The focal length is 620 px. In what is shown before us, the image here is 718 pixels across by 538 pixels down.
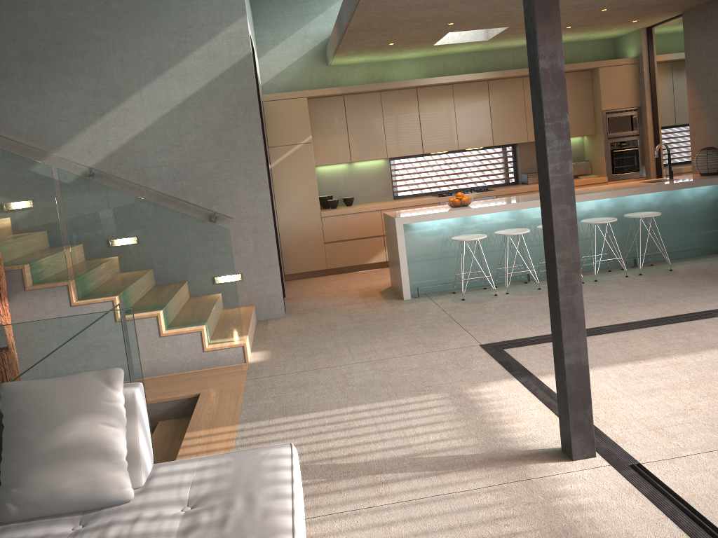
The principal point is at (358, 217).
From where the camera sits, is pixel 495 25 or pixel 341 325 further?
pixel 495 25

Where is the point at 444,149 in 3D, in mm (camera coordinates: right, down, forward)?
(1237, -973, 8924)

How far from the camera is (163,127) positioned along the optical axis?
625 cm

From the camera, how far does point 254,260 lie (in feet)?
21.2

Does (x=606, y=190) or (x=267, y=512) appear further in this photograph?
(x=606, y=190)

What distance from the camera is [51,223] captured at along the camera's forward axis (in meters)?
4.93

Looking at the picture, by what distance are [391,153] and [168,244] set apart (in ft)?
14.6

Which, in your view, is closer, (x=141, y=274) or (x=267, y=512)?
(x=267, y=512)

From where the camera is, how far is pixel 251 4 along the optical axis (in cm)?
882

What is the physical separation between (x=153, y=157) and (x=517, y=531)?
501 cm

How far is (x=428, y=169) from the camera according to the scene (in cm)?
947

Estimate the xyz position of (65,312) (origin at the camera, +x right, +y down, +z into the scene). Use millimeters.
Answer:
(-2328, 760, 4916)

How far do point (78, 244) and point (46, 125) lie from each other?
1813 millimetres

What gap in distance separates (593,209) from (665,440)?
4.24 m

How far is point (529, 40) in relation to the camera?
2.89 meters

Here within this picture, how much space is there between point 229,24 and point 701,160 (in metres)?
5.62

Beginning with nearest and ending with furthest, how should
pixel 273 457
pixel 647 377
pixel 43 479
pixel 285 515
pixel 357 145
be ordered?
pixel 285 515, pixel 43 479, pixel 273 457, pixel 647 377, pixel 357 145

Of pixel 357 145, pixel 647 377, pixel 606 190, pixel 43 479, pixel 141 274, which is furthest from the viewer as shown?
pixel 357 145

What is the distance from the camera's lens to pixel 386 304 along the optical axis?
6596 mm

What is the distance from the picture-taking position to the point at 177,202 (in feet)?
20.8

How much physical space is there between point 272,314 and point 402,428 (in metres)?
3.19

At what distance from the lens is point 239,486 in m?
2.33

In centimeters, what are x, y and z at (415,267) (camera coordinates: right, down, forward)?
(62, 56, 685)
